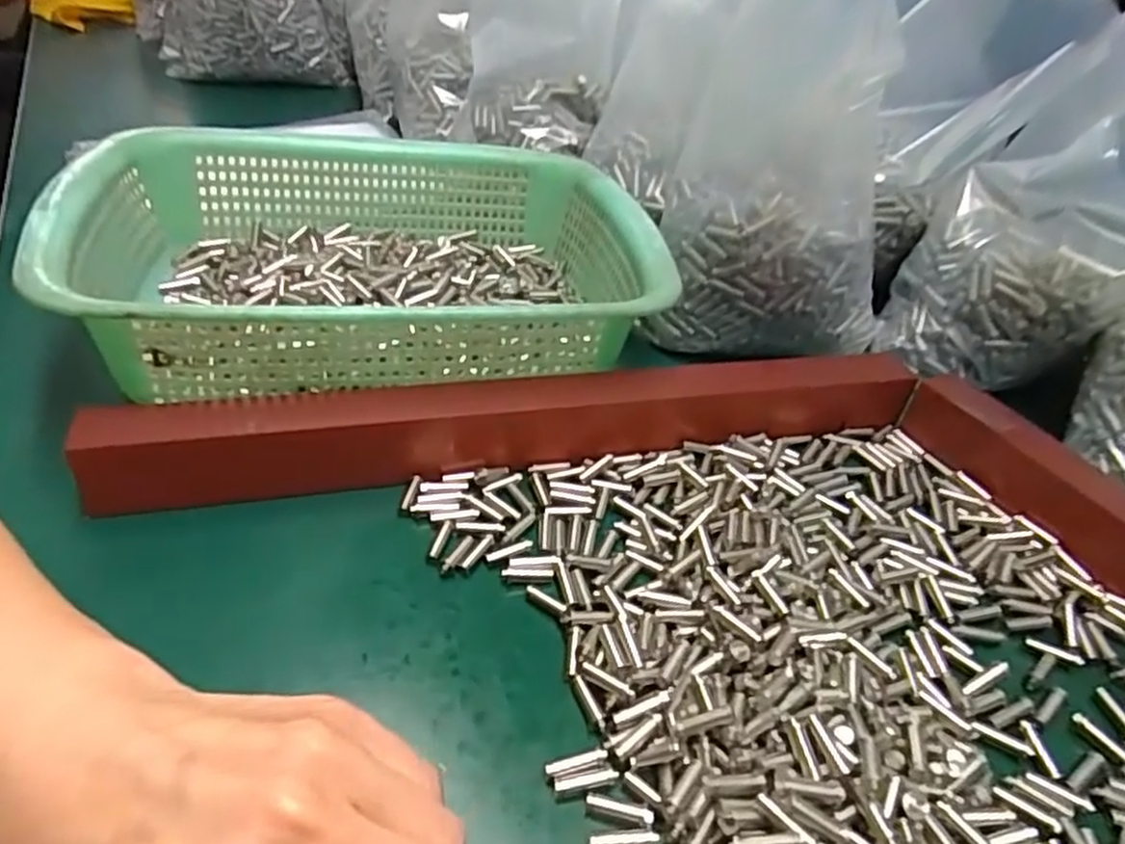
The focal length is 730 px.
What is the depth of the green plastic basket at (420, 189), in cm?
41.4
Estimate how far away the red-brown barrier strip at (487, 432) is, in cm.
35.2
